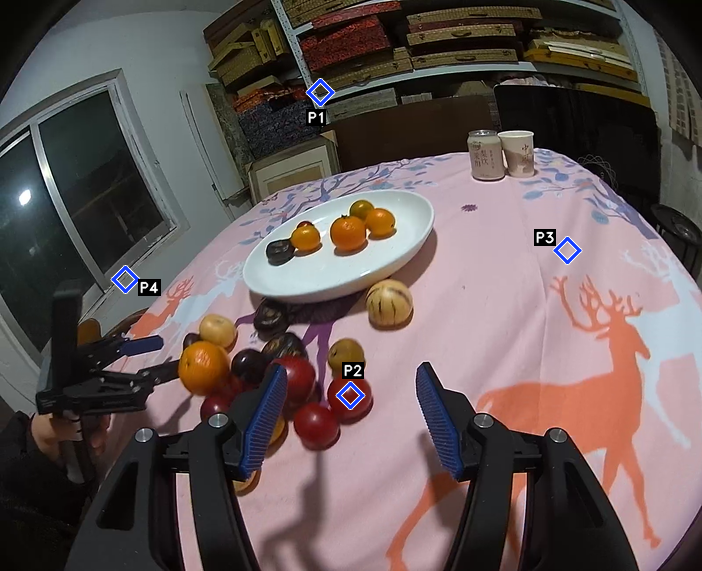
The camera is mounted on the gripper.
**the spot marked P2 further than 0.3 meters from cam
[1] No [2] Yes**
1

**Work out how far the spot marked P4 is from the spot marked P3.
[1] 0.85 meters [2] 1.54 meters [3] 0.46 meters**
2

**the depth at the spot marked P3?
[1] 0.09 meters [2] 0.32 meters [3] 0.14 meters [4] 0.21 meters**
4

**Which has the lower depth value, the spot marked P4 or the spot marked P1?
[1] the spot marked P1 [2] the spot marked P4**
2

